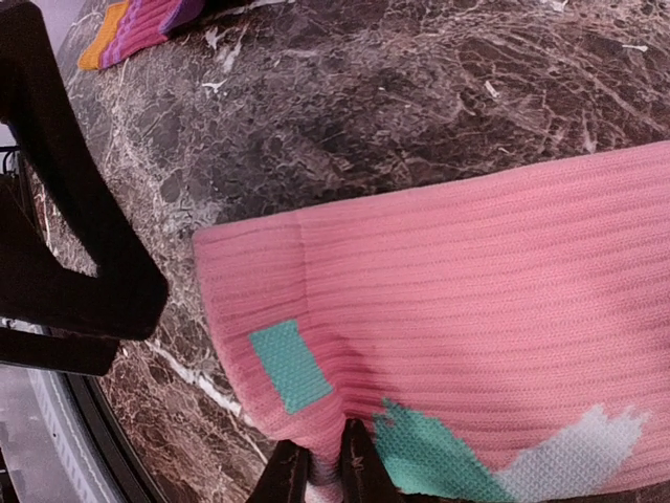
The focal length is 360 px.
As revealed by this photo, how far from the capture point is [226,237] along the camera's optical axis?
0.09 metres

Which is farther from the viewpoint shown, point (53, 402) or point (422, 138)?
point (53, 402)

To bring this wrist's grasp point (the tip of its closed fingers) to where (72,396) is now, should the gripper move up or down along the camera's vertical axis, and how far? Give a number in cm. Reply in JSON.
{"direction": "down", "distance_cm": 5.2}

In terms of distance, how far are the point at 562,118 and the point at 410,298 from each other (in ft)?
0.21

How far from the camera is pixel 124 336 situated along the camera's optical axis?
0.204 feet

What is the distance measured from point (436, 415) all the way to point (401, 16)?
0.12 meters

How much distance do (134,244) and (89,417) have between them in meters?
0.19

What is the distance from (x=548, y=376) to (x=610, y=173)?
4.9 cm

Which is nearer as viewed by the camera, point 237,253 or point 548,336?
point 548,336

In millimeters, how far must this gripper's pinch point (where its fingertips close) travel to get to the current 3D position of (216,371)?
54

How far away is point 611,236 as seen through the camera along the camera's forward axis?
63mm

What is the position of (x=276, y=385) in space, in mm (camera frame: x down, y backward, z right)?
(33, -84, -12)

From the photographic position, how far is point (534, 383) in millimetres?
68

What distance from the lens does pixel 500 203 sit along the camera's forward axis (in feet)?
0.26

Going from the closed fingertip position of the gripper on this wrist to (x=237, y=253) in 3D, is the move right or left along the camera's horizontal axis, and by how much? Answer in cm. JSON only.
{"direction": "left", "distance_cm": 2.3}

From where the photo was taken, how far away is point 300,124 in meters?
0.12

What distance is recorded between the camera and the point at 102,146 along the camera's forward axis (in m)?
0.21

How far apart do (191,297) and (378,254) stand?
0.09 meters

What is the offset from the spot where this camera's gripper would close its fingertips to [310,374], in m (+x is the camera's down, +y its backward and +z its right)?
(-0.021, 0.006, -0.004)

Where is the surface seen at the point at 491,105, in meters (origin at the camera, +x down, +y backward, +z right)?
(-0.041, -0.088, 0.047)

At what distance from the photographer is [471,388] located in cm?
7.5

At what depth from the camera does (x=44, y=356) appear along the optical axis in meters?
0.08

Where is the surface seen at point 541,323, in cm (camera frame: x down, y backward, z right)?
(1.6, -6.9, 4.9)

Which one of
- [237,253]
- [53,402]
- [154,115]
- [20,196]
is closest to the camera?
[237,253]

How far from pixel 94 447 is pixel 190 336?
14.1 cm

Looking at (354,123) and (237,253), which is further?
(354,123)

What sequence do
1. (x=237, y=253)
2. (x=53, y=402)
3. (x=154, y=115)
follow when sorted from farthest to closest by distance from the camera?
(x=53, y=402), (x=154, y=115), (x=237, y=253)
